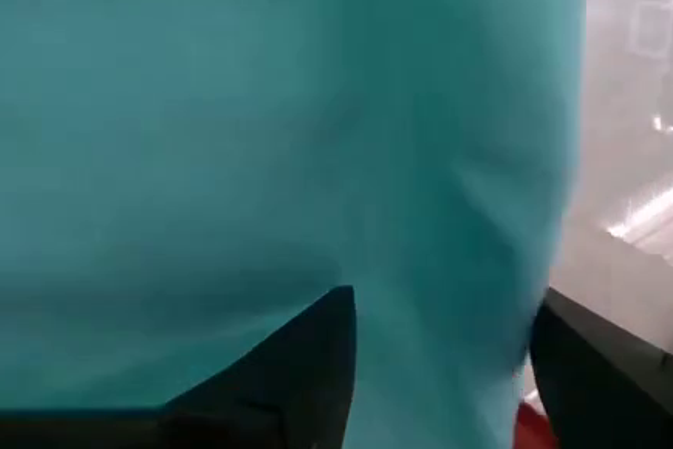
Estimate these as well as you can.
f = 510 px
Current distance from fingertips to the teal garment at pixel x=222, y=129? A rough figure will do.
2 inches
